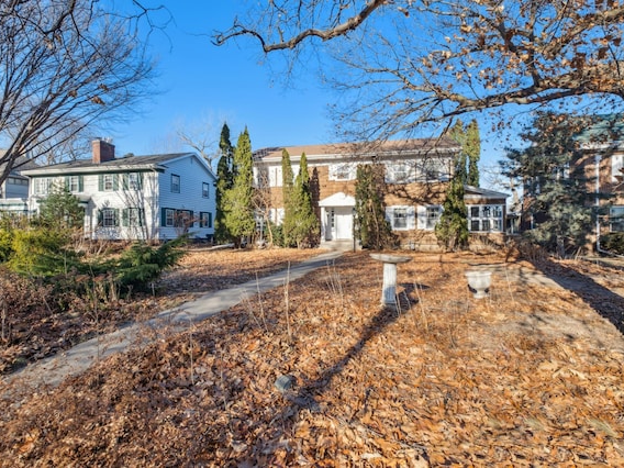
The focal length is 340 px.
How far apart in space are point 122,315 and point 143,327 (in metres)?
1.42

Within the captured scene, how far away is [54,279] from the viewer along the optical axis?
574 cm

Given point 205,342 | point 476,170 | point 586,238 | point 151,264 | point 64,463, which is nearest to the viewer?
point 64,463

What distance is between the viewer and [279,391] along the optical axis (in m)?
3.07

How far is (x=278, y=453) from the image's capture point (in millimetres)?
2325

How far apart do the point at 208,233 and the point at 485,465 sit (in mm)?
25824

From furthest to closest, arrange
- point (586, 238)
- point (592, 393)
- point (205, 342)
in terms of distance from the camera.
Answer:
point (586, 238), point (205, 342), point (592, 393)

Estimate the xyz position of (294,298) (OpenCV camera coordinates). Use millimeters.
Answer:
(-299, 1166, 6269)

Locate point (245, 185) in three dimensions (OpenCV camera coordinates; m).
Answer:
(-3.68, -2.73, 19.38)

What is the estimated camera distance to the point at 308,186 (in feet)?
61.1

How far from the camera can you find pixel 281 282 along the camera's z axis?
8.18 meters

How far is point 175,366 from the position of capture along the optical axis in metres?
3.44

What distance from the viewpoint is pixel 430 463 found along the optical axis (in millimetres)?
2161

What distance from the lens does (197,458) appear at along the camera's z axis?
7.42 feet

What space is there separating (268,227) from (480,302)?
13.7m

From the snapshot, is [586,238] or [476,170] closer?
[586,238]

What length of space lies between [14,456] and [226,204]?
18.0 meters

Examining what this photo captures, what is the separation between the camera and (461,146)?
49.3 ft

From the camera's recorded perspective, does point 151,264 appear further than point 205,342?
Yes

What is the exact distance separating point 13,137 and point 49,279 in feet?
38.4

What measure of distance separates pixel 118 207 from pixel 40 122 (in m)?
10.5

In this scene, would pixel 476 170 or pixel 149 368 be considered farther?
pixel 476 170

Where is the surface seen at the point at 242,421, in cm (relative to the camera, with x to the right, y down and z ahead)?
(-53, 143, 266)
